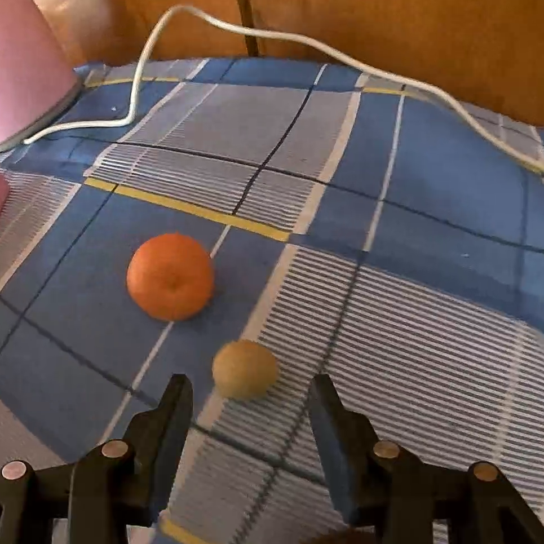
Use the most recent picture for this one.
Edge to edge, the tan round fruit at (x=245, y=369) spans 2.8 cm.
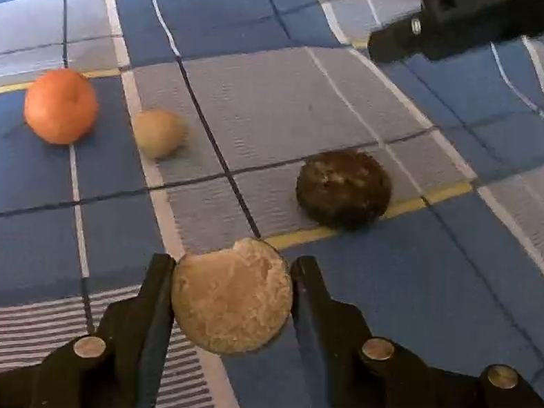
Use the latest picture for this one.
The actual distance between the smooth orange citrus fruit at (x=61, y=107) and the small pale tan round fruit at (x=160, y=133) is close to 5.3 cm.
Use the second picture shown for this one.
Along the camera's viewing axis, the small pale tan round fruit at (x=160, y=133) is 21.2 cm out.
